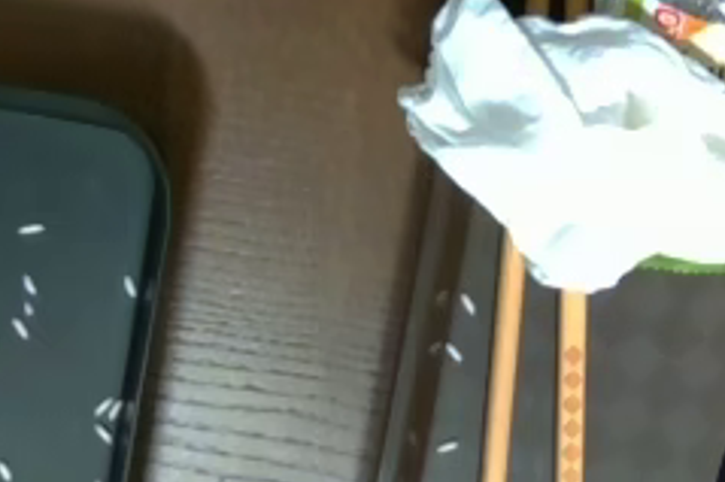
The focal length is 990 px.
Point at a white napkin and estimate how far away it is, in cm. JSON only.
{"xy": [599, 140], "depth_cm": 24.4}
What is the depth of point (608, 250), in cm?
25.1
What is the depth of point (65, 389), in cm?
28.0
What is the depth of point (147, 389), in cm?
28.4
